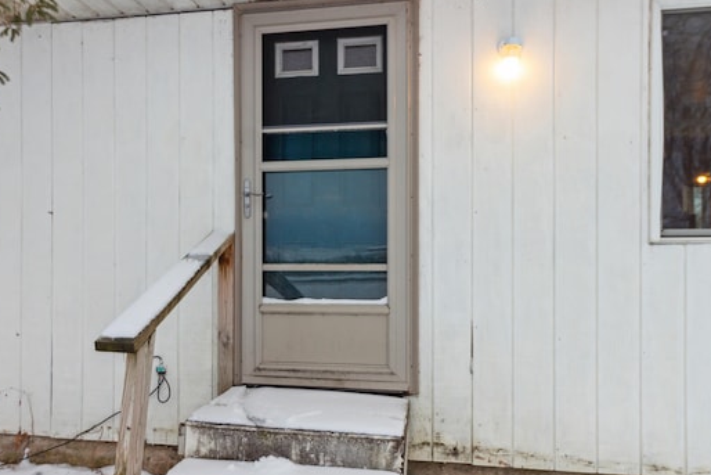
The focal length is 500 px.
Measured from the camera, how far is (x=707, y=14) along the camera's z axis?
2.46 m

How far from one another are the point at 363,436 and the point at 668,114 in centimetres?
206

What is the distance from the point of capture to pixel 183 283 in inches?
80.9

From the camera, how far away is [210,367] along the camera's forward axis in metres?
2.66

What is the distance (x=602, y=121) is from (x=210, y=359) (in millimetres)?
2317

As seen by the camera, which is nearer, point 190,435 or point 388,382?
point 190,435

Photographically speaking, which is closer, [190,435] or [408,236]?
[190,435]

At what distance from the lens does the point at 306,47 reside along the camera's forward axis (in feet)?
8.82

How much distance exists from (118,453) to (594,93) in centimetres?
259

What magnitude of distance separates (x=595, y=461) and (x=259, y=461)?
1589 millimetres

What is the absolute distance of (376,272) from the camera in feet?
8.51

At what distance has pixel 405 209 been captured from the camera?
256 cm

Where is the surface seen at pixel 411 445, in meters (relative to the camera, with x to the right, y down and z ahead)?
(0.28, 1.05, 2.49)

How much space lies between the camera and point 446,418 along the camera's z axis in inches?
98.0

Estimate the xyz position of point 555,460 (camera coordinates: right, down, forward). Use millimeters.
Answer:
(960, 1077, 2414)

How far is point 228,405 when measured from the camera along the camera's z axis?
2280 millimetres

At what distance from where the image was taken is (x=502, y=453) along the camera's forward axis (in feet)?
8.01

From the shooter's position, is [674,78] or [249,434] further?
[674,78]

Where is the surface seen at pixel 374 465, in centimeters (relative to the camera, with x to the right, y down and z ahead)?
(7, 93, 201)

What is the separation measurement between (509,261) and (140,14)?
93.6 inches

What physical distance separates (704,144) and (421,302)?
151 centimetres
